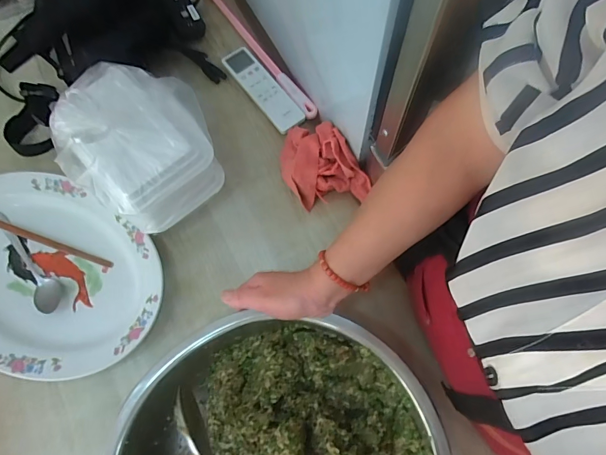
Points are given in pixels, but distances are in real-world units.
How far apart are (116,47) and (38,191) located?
0.251m

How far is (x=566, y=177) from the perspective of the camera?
0.202 meters

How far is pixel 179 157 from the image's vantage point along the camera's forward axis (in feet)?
1.564

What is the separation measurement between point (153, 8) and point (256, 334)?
1.829 ft

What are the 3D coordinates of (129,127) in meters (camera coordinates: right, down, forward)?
(-0.207, -0.120, 0.474)

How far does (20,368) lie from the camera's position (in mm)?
508

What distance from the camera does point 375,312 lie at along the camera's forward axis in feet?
1.831

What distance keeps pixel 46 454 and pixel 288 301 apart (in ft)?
1.289

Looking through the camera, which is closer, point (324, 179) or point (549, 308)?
point (549, 308)

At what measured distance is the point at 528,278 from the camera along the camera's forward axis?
0.741 feet

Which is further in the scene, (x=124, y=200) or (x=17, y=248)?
(x=17, y=248)

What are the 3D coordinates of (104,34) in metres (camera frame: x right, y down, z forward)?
(-0.311, -0.303, 0.623)

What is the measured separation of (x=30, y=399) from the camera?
531mm

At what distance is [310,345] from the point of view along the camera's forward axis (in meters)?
0.448

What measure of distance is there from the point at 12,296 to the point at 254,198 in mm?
361

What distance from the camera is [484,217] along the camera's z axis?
240 mm

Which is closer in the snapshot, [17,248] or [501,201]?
[501,201]

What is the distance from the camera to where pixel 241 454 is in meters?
0.453

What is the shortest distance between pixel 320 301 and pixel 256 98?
15.76 inches

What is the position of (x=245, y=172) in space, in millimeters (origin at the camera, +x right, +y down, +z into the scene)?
(-89, -86, 612)

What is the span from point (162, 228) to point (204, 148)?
12.6cm

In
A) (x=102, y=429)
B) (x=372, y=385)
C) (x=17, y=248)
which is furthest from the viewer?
(x=17, y=248)

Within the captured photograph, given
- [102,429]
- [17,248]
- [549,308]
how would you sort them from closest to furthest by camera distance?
[549,308]
[102,429]
[17,248]
